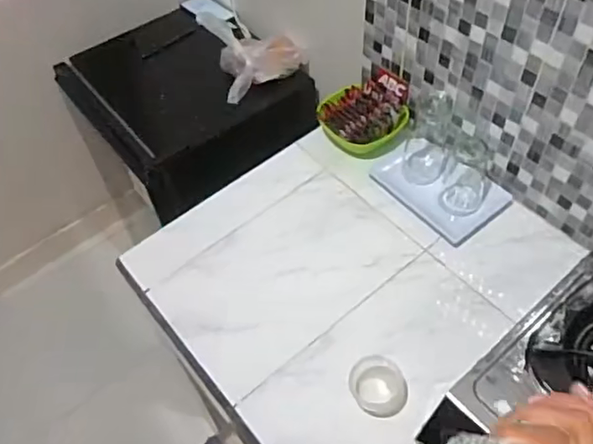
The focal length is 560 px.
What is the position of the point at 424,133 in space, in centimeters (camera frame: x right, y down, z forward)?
(22.6, -15.7, 98.5)

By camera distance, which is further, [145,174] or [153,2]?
[153,2]

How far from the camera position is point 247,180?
1.033 m

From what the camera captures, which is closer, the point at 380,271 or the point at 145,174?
the point at 380,271

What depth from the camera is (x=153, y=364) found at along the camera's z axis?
5.144ft

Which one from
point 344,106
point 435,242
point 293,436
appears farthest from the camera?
point 344,106

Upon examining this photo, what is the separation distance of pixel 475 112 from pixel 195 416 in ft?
3.641

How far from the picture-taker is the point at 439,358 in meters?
0.789

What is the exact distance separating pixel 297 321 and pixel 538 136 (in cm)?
46.3

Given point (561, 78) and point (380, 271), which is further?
point (380, 271)

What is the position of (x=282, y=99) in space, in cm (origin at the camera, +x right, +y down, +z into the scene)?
(-3.2, -27.0, 123.2)

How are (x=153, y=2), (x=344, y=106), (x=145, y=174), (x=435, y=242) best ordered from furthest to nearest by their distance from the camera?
(x=153, y=2) → (x=145, y=174) → (x=344, y=106) → (x=435, y=242)

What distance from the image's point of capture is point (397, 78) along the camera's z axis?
3.388 feet

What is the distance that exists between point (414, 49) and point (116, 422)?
4.030 feet

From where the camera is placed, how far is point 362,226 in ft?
3.128

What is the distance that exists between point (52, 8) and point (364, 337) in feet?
4.072

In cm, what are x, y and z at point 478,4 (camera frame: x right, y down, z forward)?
(26.2, -31.3, 80.4)

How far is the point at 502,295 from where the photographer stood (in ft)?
2.755

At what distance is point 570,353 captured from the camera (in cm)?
68.0

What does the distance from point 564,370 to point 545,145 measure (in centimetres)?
35.2

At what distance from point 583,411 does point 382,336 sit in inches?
19.37

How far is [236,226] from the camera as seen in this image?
3.193ft

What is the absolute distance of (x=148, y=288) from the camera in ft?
2.972
